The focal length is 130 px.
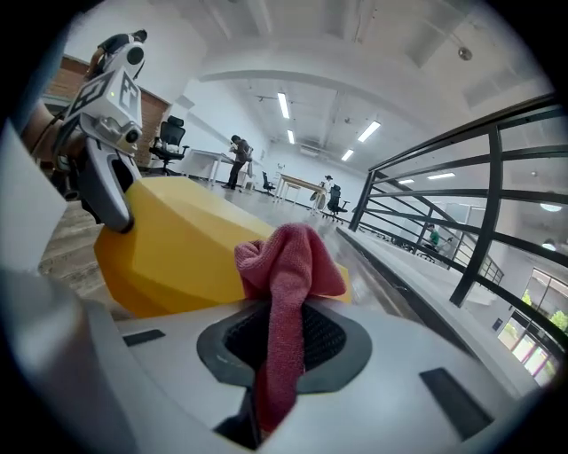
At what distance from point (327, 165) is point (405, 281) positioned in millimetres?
5805

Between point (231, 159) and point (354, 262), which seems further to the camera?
point (231, 159)

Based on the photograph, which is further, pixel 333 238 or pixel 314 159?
pixel 314 159

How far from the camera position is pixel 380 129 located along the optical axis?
3168 mm

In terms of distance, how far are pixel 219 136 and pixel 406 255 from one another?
5.069 metres

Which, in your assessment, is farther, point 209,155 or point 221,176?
point 221,176

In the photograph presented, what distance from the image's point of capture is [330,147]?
521.1 cm

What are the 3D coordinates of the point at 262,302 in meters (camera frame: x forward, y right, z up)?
(0.083, -0.017, -0.052)

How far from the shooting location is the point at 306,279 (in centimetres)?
8.8

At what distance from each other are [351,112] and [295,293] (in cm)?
482.1

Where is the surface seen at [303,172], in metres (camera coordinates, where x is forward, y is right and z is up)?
(5.434, 0.701, 2.333)

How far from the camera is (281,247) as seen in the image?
9.3 centimetres

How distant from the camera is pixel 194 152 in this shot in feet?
8.643

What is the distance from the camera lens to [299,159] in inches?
214.66

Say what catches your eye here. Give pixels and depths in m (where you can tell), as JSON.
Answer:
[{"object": "cloth", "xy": [285, 267], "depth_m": 0.089}, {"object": "dark metal railing", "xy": [497, 204]}, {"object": "bin", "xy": [177, 248]}]

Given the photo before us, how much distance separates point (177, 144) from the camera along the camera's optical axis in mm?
1895

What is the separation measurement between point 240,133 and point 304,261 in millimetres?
5318

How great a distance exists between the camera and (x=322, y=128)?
166.11 inches
